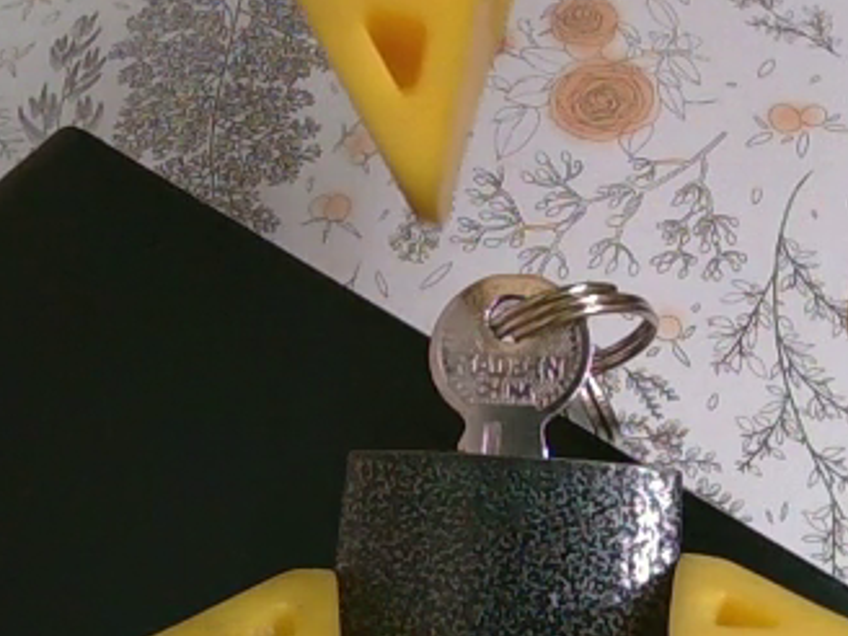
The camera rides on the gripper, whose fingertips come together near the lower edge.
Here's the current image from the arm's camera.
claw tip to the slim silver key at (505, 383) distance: 0.9 in.
